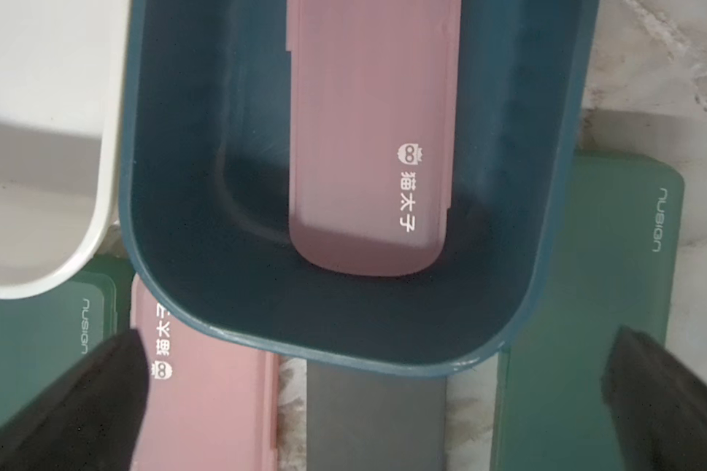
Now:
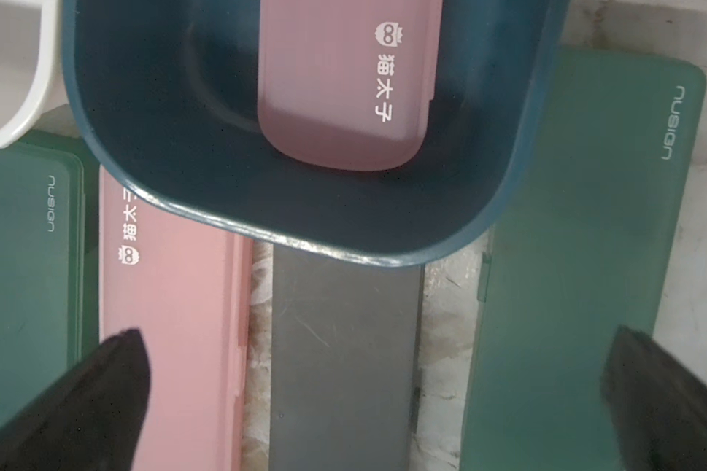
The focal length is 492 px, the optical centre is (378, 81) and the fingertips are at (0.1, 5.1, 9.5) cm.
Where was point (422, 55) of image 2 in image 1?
[439, 170]
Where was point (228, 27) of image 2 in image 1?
[254, 144]
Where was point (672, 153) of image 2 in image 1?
[661, 246]
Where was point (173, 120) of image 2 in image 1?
[209, 240]
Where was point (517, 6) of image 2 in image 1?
[522, 122]
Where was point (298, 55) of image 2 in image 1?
[327, 175]
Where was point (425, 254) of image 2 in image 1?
[459, 363]
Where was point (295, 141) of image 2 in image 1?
[325, 252]
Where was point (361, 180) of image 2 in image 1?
[386, 285]
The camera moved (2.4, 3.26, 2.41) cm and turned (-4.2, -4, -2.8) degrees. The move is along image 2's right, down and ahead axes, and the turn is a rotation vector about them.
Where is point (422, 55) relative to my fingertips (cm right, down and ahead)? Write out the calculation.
Same point in image 1: (439, 170)
Lens distortion: small, but non-square pixels can throw off triangulation
Estimated depth: about 19.4 cm
Right of the camera = (x - centre x) * depth / focal length = (422 - 378) * 19.4 / 492 = 1.7 cm
Down from the camera = (y - centre y) * depth / focal length = (55 - 81) * 19.4 / 492 = -1.0 cm
Offset = (right, down, depth) - fingertips = (1.7, -1.0, 19.4) - (0.1, 5.1, 9.5) = (1.6, -6.1, 9.9) cm
Between the fingers? no
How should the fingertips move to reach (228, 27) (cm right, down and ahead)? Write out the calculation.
Same point in image 1: (254, 144)
Lens distortion: small, but non-square pixels can throw off triangulation
Estimated depth: about 22.6 cm
Right of the camera: about -6.9 cm
Down from the camera: about -2.3 cm
Offset = (right, down, depth) - fingertips = (-6.9, -2.3, 22.6) - (0.1, 5.1, 9.5) = (-7.0, -7.4, 13.1) cm
Between the fingers? no
